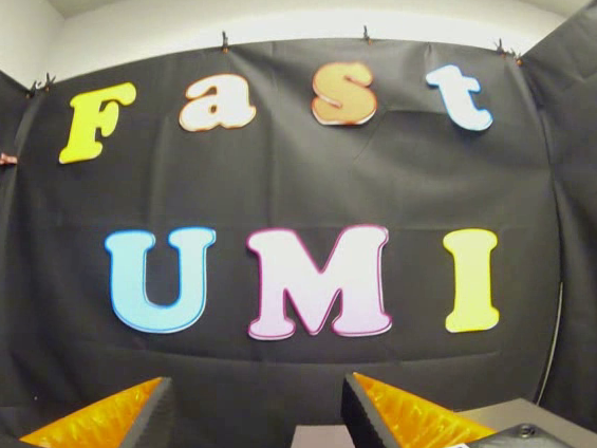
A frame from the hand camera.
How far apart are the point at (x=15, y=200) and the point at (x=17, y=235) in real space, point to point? Approximately 16.0 cm
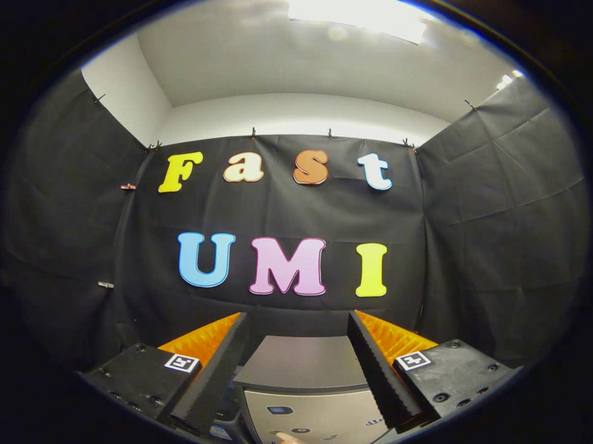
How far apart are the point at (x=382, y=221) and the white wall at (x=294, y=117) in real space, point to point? Approximately 141.2 cm
